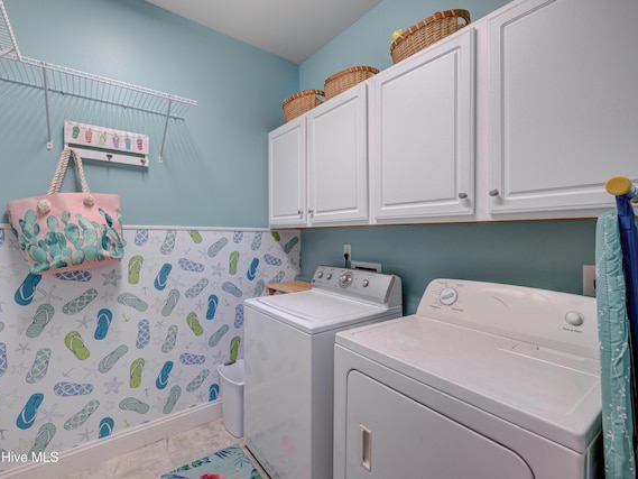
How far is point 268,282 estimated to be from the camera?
7.90 ft

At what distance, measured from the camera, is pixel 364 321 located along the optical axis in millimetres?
1472

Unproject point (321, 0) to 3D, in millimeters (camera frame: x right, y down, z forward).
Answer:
(12, -1475, 1879)

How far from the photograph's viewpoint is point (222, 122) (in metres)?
2.17

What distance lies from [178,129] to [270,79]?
0.88 meters

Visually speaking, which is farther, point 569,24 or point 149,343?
point 149,343

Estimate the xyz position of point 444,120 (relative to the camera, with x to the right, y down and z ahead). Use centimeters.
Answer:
(50, -47, 122)

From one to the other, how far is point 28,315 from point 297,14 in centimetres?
232

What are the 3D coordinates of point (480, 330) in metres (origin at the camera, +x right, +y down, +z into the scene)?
(0.65, 0.36, 1.23)

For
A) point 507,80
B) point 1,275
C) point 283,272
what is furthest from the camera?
point 283,272

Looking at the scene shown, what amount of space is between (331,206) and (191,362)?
1416mm

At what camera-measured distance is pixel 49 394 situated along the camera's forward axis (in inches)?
62.4

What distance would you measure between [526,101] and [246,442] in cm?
220

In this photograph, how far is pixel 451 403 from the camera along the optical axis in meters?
0.81

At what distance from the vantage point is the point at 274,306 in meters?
1.64

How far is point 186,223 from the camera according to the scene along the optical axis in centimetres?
202

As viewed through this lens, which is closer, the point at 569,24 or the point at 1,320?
the point at 569,24

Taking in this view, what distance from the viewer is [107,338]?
1.74 metres

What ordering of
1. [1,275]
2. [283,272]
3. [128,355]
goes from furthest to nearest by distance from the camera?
[283,272], [128,355], [1,275]

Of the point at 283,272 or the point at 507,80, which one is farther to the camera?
the point at 283,272

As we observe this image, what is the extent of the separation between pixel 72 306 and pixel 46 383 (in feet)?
1.32

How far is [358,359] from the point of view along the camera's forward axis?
110 centimetres

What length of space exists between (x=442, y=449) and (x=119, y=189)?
6.48 feet
